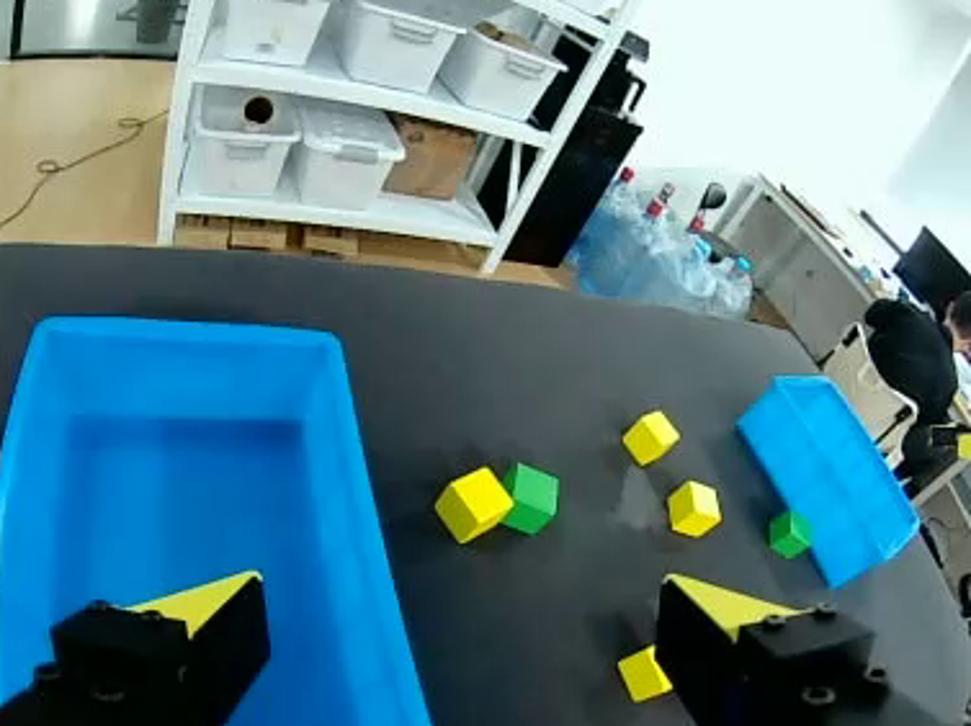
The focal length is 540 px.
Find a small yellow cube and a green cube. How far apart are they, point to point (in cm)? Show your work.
Small yellow cube: at (696, 508), depth ≈ 38.3 cm
Green cube: at (534, 490), depth ≈ 33.5 cm
Offset across the image ≈ 13.8 cm
Depth offset = 38.3 − 33.5 = 4.8 cm
Distance = √(offset across the image² + depth offset²) = √(13.8² + 4.8²) = 14.6 cm
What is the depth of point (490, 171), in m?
1.909
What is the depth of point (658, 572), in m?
0.363
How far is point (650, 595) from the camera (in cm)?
34.8
